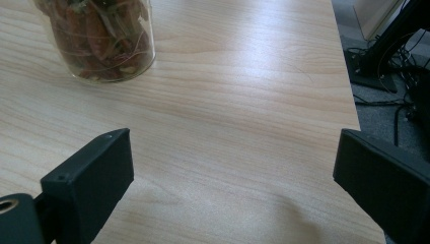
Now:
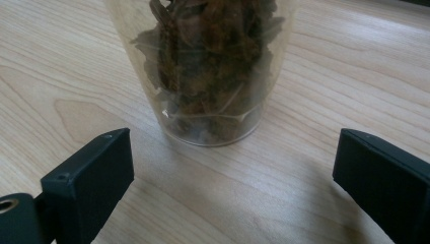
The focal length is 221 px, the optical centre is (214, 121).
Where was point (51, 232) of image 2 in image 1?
on the gripper
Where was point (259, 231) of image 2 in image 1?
out of view
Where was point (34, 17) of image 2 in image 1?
out of view
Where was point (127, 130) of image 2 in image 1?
on the gripper
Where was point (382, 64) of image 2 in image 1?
out of view
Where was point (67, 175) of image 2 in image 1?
on the gripper
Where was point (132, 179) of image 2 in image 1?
on the gripper
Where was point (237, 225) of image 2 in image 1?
out of view
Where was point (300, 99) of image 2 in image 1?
out of view
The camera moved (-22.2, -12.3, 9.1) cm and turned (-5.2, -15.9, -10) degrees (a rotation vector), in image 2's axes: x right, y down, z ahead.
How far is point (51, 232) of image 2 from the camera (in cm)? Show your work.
In image 1: it moves with the camera, so can't triangulate
Depth by eye ~ 5.4 cm
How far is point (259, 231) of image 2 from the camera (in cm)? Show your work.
In image 1: out of view, so can't triangulate
Depth by eye ~ 9.1 cm
